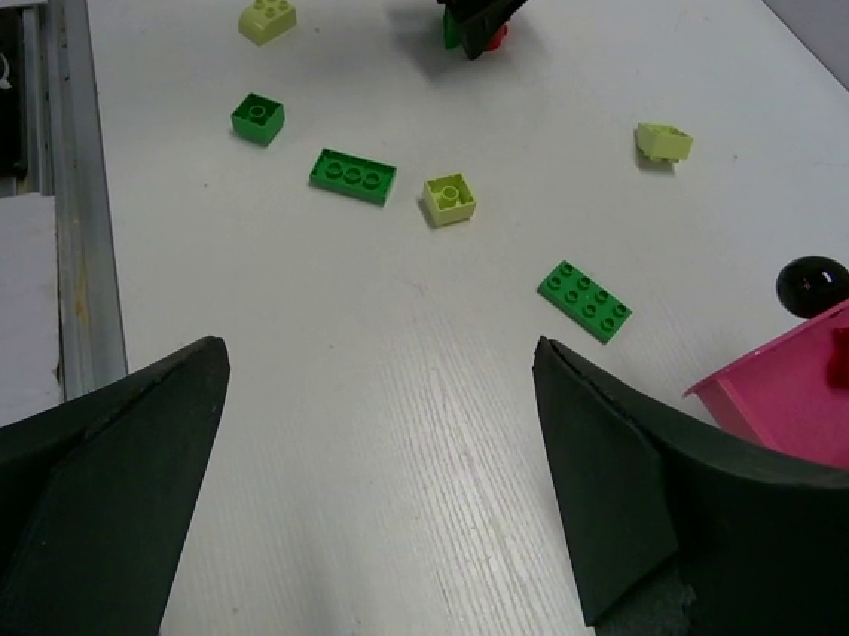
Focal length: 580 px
the depth move for the round dark knob @ <812, 286> to reach the green brick @ <568, 287>, relative to the camera, is farther
For the round dark knob @ <812, 286> to get to the green brick @ <568, 287>, it must be dragged across the image to the left.
